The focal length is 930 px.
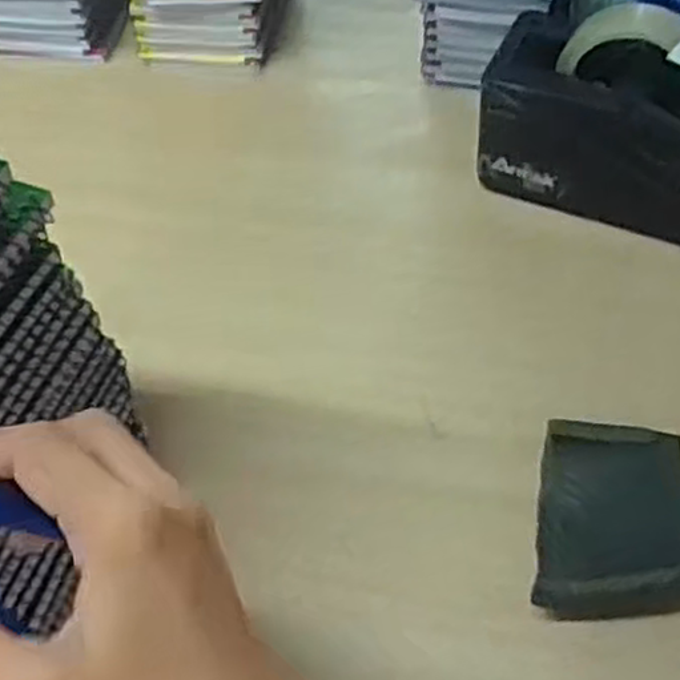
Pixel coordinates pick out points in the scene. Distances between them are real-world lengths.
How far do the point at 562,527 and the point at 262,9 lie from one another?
0.438 meters

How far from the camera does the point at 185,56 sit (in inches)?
27.81

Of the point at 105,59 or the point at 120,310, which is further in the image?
the point at 105,59

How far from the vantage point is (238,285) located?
57.1 centimetres

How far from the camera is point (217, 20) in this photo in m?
0.682

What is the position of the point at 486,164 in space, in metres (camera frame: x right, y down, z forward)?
(0.093, -0.112, 0.584)

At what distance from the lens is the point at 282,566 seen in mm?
478

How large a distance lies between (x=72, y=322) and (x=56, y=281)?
0.103 feet

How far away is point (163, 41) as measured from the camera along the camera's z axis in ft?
2.293

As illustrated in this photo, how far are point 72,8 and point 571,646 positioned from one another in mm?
555

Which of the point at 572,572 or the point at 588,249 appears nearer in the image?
the point at 572,572

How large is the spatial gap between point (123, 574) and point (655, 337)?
14.57 inches

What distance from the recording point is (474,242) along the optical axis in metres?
0.593

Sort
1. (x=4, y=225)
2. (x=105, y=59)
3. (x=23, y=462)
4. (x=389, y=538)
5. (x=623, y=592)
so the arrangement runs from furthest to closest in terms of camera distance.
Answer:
(x=105, y=59) → (x=389, y=538) → (x=623, y=592) → (x=4, y=225) → (x=23, y=462)

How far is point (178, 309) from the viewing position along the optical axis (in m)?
0.560

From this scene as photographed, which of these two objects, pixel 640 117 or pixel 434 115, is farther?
pixel 434 115

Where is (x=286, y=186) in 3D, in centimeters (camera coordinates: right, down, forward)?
(-3.7, -10.9, 66.0)

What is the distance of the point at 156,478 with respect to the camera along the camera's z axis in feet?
0.969

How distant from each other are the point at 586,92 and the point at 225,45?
0.289 m

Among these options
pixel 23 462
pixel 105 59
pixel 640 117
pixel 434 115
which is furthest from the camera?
pixel 105 59

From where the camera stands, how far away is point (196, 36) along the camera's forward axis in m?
0.693

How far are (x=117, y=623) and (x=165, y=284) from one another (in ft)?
1.101

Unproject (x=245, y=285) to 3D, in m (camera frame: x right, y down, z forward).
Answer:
(-0.056, -0.034, 0.571)
